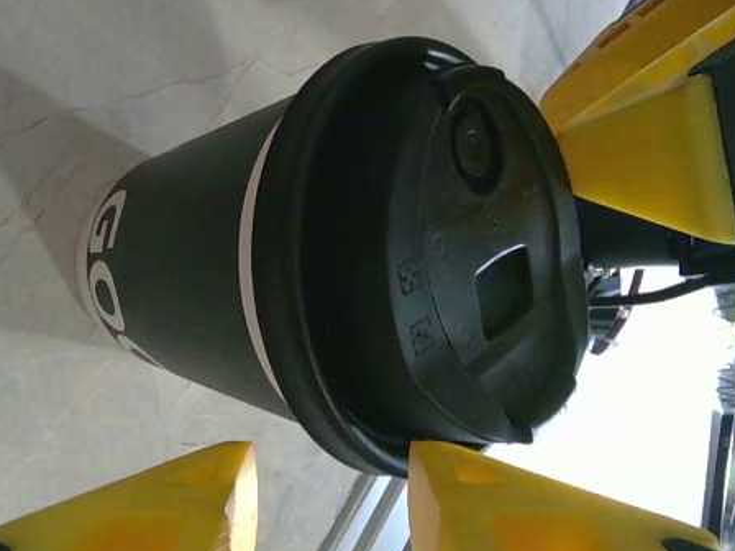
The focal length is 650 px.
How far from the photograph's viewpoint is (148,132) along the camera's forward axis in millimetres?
200

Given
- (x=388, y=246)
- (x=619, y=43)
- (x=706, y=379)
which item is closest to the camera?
(x=388, y=246)

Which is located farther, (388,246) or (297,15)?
(297,15)

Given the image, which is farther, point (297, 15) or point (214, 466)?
point (297, 15)

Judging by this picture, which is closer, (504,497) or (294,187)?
(504,497)

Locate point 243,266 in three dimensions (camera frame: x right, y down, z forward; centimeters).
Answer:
(-2.1, -0.2, 11.0)

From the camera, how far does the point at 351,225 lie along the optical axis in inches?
4.22

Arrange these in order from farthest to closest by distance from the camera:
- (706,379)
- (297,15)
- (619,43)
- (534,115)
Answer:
(706,379) → (297,15) → (619,43) → (534,115)

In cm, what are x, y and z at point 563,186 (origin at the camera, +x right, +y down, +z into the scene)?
(4.3, -2.0, 14.5)

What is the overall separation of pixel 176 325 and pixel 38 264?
65mm

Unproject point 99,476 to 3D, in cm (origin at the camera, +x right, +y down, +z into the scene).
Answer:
(-8.0, 6.0, 19.0)

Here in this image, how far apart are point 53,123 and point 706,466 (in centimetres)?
68.4

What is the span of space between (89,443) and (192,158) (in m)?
0.10

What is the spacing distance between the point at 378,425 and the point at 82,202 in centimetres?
12.0

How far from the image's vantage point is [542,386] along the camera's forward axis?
5.36 inches

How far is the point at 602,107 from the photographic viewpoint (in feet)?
0.45

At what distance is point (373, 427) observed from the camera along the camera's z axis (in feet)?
0.38

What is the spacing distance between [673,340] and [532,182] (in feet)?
1.72

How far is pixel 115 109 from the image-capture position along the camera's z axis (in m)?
0.19

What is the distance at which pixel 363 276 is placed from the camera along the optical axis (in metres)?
0.11

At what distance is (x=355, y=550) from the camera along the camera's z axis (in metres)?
0.28

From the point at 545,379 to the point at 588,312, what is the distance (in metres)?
0.02

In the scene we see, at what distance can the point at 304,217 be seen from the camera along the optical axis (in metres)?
0.11
